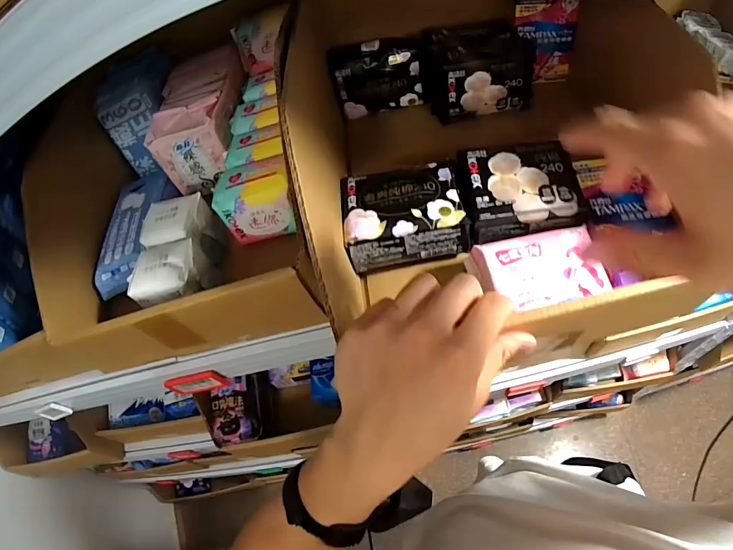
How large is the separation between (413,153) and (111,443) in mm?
823

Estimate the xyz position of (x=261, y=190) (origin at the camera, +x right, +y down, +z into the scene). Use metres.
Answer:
(-0.101, -0.080, 0.399)

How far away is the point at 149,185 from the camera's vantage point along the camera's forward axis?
19.01 inches

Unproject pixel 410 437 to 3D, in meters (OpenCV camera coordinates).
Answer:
(0.022, 0.089, 0.228)

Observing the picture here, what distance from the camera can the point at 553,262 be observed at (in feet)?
1.069

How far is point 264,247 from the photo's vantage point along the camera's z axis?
0.454m

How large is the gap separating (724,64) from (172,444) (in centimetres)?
116.5

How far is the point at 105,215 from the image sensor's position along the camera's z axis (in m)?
0.479

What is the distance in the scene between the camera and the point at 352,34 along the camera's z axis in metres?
0.460

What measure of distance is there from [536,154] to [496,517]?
0.331 m

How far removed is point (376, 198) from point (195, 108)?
9.88 inches

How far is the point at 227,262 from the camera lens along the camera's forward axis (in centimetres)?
45.2

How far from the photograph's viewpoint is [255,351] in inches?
16.50

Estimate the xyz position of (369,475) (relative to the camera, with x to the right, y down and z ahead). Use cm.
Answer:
(-0.3, 11.8, 24.1)

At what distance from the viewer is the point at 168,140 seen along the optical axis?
43.6 centimetres

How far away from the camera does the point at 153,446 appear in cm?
76.4
